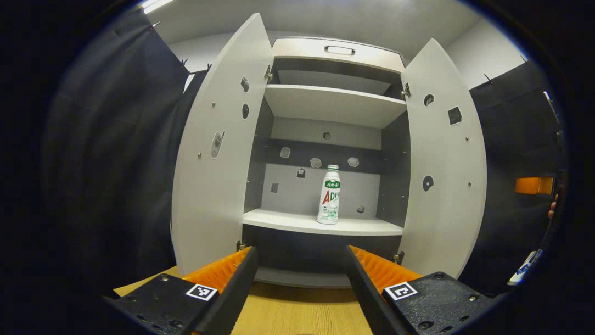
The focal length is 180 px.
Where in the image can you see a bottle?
(329, 195)
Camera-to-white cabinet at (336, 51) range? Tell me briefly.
Estimated at 511mm.
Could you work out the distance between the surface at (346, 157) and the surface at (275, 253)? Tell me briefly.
roughly 552mm
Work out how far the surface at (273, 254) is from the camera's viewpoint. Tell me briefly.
Depth: 629mm.
